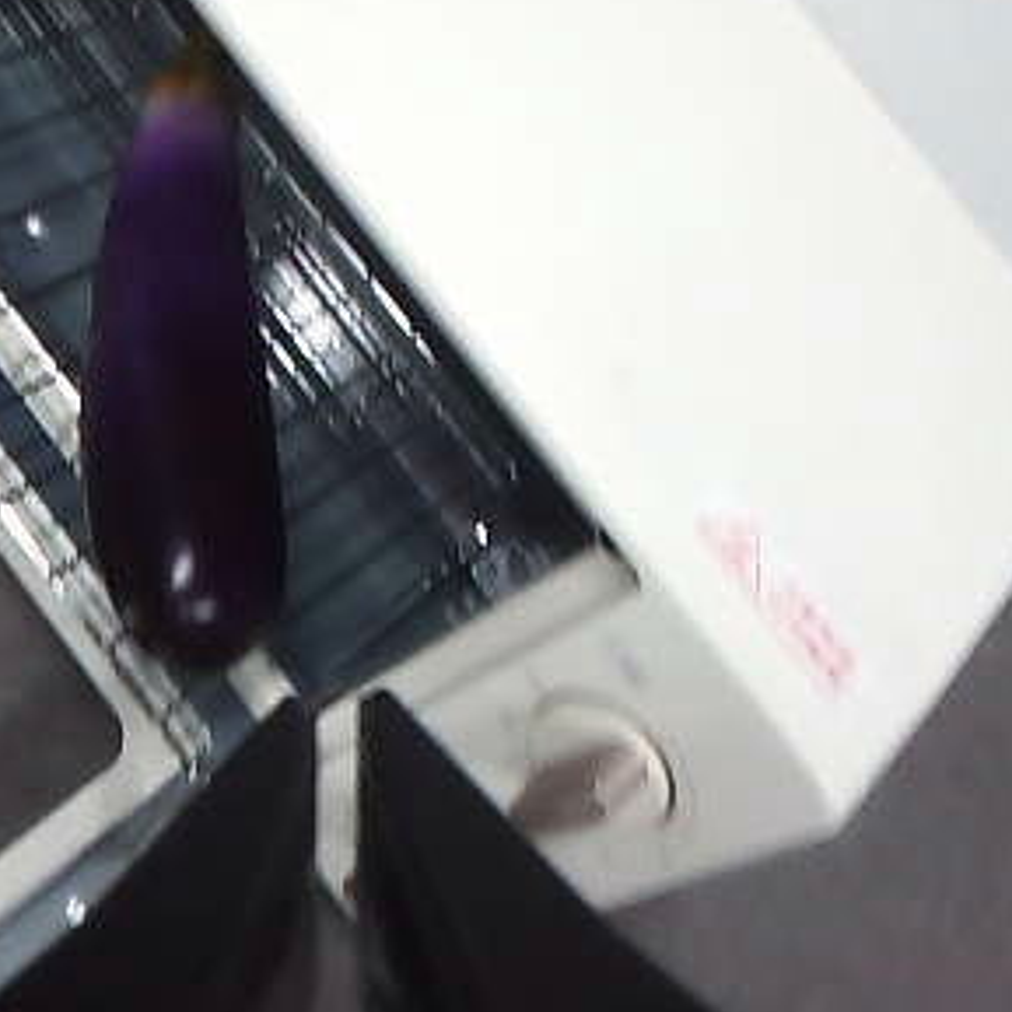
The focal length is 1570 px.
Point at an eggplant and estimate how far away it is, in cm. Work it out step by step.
Location: (176, 376)
Edges: (86, 368), (263, 345)
Apparent size = √((263 - 86)² + (368 - 345)²) = 178 px
True size ≈ 4.7 cm
Distance from the camera = focal length · true size / apparent size = 1570 · 4.7 / 178 = 41.5 cm
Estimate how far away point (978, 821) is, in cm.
64.8
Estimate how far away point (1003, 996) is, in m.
0.608
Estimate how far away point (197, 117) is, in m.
0.454
